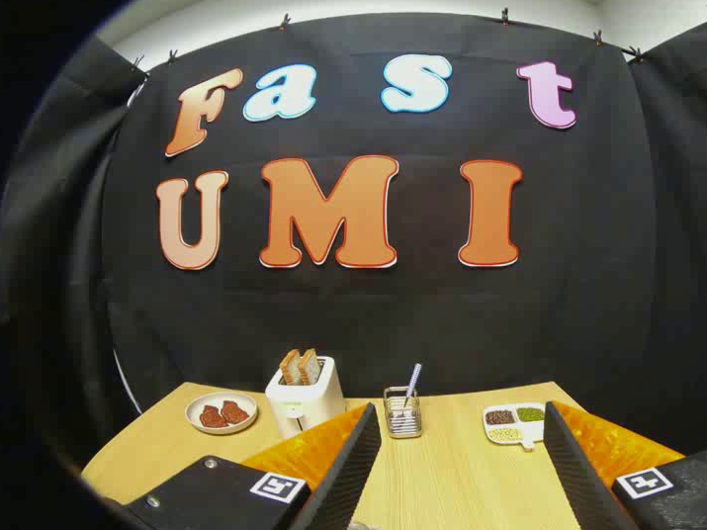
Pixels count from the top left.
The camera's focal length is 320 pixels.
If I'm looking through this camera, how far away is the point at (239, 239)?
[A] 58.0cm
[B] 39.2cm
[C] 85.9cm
[C] 85.9cm
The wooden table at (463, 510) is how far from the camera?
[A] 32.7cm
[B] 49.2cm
[A] 32.7cm
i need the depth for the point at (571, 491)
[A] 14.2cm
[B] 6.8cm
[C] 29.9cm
[B] 6.8cm
